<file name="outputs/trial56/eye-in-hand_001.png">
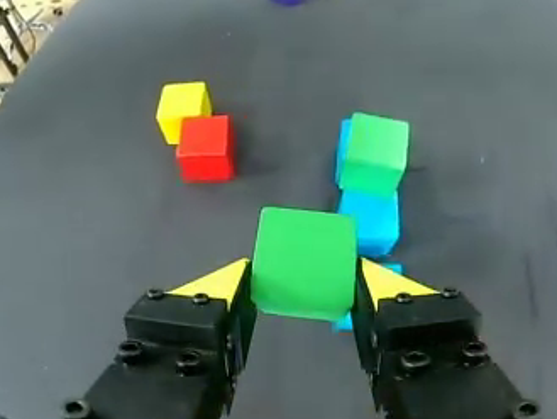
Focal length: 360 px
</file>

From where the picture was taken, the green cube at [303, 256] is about 3.8 inches away.
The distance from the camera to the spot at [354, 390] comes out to 6.7 inches.
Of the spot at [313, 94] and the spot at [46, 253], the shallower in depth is the spot at [46, 253].
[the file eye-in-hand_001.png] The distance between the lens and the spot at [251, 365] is 7.1 inches.
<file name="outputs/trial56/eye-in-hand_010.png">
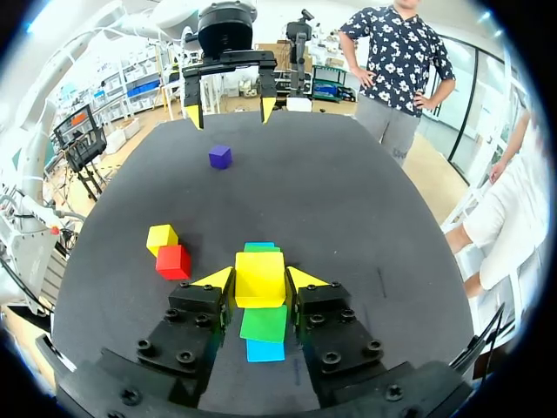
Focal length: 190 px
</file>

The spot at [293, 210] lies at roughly 10.1 inches from the camera.
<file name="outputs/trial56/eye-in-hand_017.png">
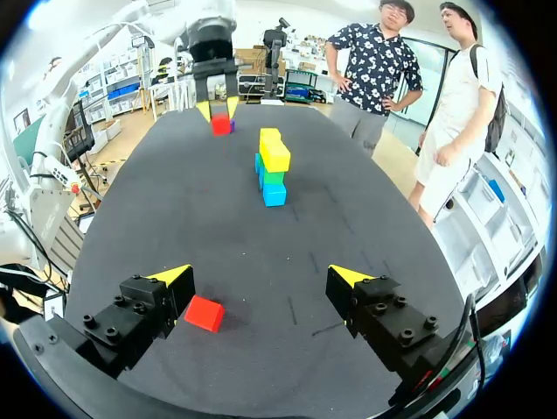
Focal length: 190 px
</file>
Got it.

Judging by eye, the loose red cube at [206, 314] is 5.8 inches from the camera.
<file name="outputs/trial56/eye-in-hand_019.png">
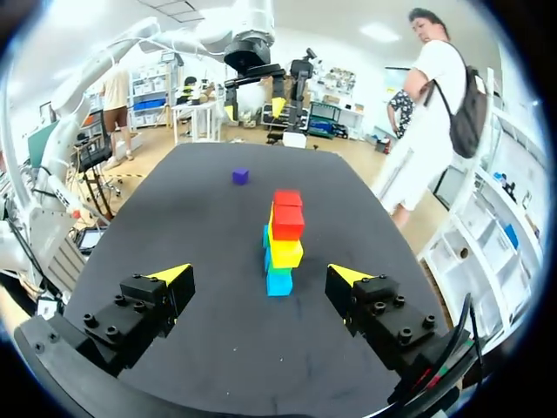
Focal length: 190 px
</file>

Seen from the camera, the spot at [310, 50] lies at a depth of 66.8 inches.
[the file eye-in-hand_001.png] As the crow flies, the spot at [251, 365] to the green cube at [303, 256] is 4.4 inches.
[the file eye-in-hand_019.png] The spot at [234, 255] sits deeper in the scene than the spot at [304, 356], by 4.9 inches.
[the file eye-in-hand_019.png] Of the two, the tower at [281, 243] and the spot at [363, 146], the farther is the spot at [363, 146].
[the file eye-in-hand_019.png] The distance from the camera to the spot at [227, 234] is 12.7 inches.
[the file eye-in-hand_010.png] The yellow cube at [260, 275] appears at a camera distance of 3.8 inches.
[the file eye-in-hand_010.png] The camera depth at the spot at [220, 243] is 8.6 inches.
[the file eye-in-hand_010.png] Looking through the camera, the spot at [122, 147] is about 82.1 inches away.
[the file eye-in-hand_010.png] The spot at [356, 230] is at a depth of 9.1 inches.
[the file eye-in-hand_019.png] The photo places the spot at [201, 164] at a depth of 20.8 inches.
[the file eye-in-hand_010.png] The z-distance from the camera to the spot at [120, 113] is 118.4 inches.
